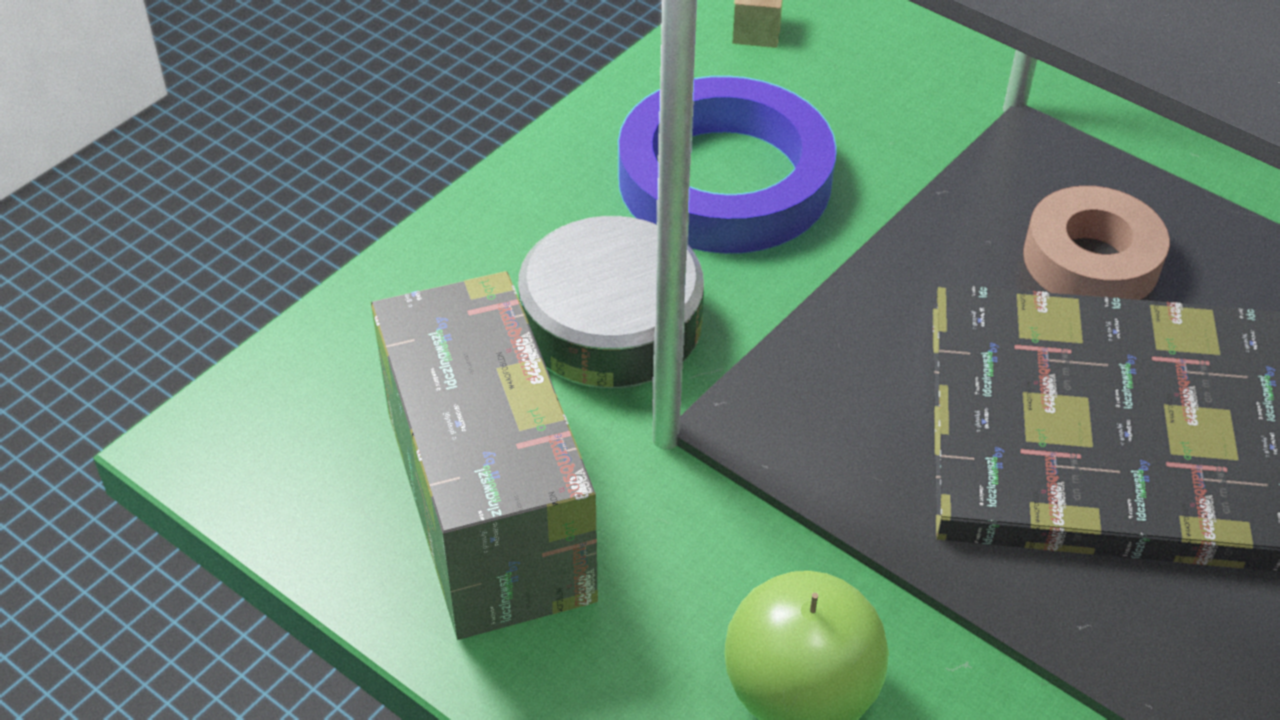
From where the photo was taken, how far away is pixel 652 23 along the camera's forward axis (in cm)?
227.4

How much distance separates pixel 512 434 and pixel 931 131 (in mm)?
348

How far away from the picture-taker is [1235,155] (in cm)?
86.5

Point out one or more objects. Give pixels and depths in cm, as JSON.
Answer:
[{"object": "box", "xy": [487, 455], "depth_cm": 63.0}]

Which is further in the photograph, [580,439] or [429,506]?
[580,439]

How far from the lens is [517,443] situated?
634 millimetres

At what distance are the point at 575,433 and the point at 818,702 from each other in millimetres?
189

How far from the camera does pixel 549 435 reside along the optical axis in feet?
2.089

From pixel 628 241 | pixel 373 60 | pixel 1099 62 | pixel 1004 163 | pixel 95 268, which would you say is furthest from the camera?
pixel 373 60

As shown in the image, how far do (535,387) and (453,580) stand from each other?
0.272ft

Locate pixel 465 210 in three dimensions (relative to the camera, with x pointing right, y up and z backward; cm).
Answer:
(-8.8, 7.5, -83.1)

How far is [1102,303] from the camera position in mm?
759

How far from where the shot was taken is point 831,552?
0.691 meters

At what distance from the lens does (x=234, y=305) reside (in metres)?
1.902

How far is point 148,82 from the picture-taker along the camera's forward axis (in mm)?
2118

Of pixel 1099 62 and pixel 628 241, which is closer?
pixel 1099 62

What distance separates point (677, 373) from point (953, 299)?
15.0 centimetres

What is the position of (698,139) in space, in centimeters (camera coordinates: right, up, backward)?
(3.1, 11.6, -87.0)
